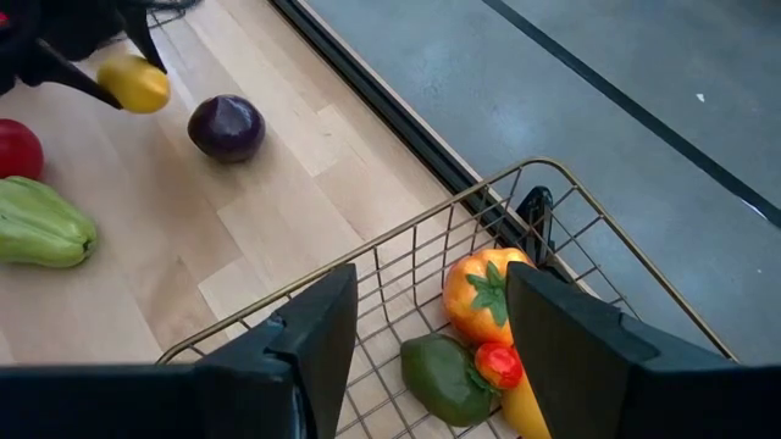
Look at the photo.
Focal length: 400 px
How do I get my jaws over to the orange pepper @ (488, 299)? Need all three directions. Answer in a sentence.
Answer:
To bring the fingertips to the orange pepper @ (488, 299), the gripper must move 6.0 cm to the right, 10.2 cm down and 16.0 cm forward.
